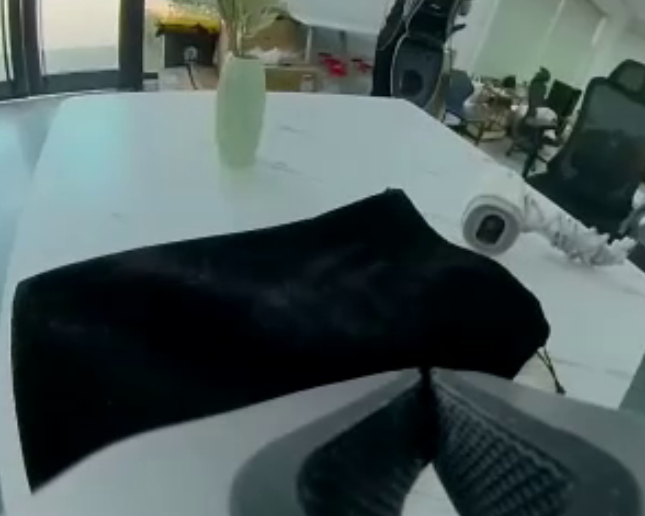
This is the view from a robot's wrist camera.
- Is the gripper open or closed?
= The gripper looks closed, with its fingertips touching or nearly so.
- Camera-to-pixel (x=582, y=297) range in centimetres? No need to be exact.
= 31
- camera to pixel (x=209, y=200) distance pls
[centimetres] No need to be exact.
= 35
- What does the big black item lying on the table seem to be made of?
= It seems to be made of soft fabric.
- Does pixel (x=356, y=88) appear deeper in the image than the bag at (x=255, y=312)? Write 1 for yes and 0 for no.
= 1
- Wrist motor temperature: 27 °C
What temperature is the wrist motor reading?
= The wrist motor is reading 27 °C.
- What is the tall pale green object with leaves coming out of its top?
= A vase
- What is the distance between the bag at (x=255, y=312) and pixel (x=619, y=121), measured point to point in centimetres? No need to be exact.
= 172
